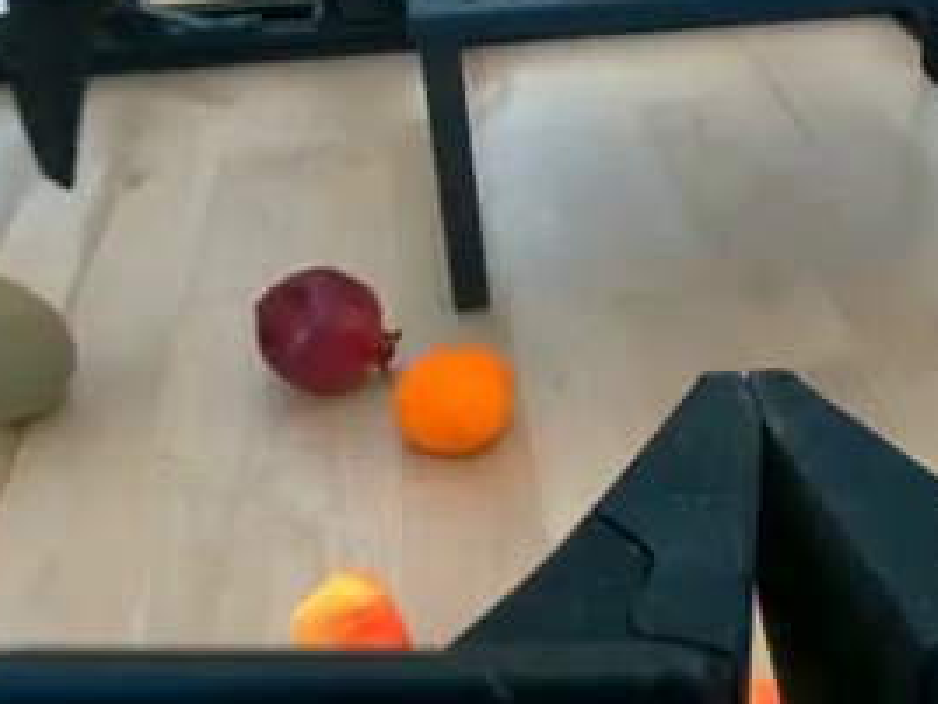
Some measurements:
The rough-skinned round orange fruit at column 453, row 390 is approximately 4.1 centimeters in width.
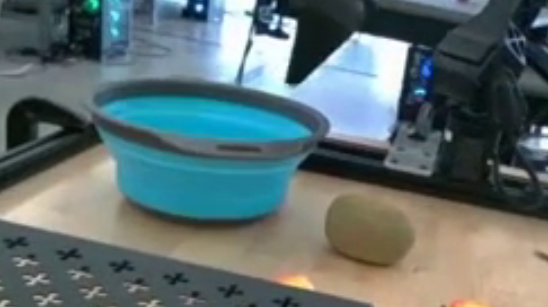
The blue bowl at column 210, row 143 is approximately 14.9 centimeters in width.
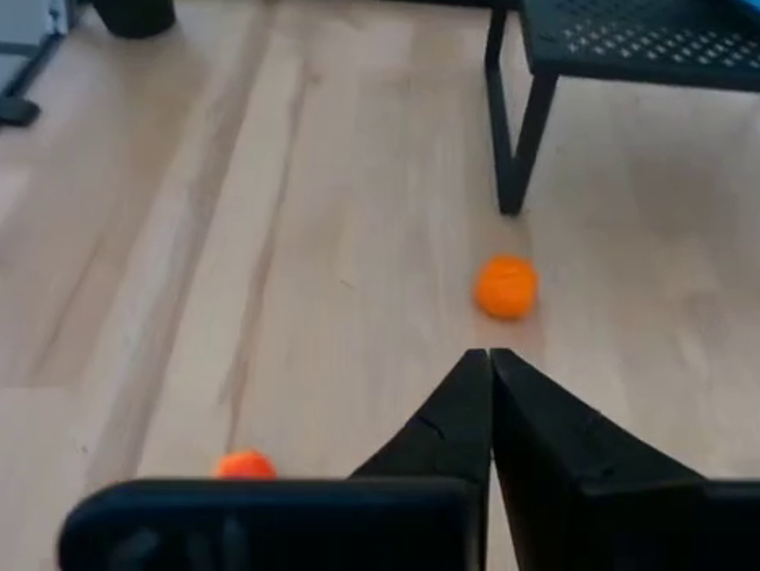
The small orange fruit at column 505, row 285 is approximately 3.9 centimeters in width.
